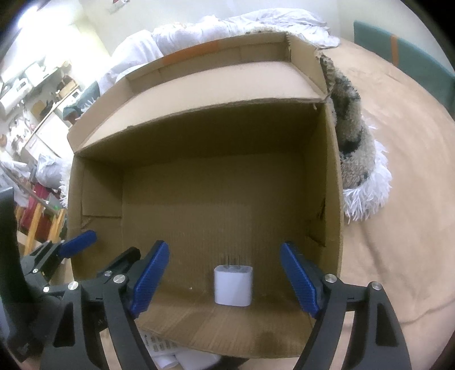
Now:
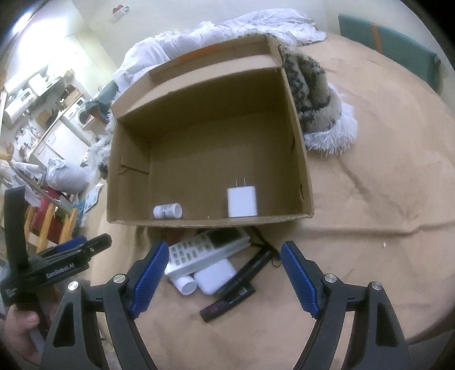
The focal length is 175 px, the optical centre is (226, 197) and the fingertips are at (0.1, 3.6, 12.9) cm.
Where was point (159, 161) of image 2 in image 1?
[132, 204]
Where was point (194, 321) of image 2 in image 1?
out of view
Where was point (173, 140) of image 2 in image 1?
[149, 177]
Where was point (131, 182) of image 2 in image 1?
[97, 233]
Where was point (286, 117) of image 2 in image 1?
[311, 168]
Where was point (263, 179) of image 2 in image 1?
[265, 251]
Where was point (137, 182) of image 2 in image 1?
[105, 230]
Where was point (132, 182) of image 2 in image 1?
[99, 233]
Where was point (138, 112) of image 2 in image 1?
[99, 146]
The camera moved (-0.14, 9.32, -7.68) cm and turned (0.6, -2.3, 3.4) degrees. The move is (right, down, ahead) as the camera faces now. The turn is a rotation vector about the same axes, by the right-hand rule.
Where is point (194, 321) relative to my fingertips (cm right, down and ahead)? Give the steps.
Match in image 1: out of view, so can't triangulate
Depth ≈ 19.7 cm
Right of the camera ≈ -4.4 cm
Down from the camera ≈ 17.3 cm
Offset = (right, down, depth) - fingertips = (-4.4, 17.3, 19.7) - (0.1, 3.6, 12.9) = (-4.5, 13.7, 6.8) cm
Is that point where the fingertips would close? no
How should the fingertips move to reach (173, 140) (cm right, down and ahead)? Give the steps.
Match in image 1: (149, 177)
Lens distortion: too large to triangulate
Depth ≈ 32.3 cm
Right of the camera ≈ -10.4 cm
Down from the camera ≈ -11.3 cm
Offset = (right, down, depth) - fingertips = (-10.4, -11.3, 32.3) - (0.1, 3.6, 12.9) = (-10.5, -14.9, 19.4) cm
Is that point where the fingertips would close? no
